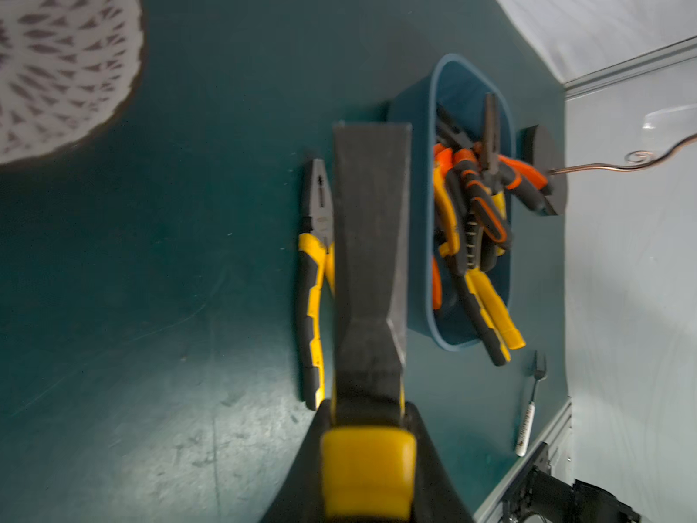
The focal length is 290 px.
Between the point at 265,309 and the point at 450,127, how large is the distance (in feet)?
0.785

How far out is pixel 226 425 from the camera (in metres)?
0.200

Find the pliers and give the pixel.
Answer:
(470,216)

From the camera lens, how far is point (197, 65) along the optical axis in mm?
181

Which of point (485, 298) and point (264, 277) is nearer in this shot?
point (264, 277)

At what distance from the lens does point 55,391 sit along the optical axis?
0.498ft

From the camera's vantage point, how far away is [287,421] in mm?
228

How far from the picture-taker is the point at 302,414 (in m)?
0.236

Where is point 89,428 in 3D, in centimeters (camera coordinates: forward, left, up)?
(16.0, 13.0, -7.9)

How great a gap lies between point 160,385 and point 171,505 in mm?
69

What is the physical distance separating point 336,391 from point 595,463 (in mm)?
997

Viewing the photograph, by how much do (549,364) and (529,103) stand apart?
19.85 inches

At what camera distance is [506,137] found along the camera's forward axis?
319 mm

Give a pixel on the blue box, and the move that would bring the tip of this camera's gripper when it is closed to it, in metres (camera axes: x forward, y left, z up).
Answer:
(452, 341), offset (0.168, -0.089, -0.020)

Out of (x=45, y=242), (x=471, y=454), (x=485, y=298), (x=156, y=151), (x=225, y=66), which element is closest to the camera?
(x=45, y=242)

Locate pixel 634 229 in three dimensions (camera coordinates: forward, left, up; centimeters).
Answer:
(60.2, -63.3, 6.7)

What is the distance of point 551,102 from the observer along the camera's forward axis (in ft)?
1.949

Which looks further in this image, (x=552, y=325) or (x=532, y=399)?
(x=552, y=325)

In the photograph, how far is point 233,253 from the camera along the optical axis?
199 mm
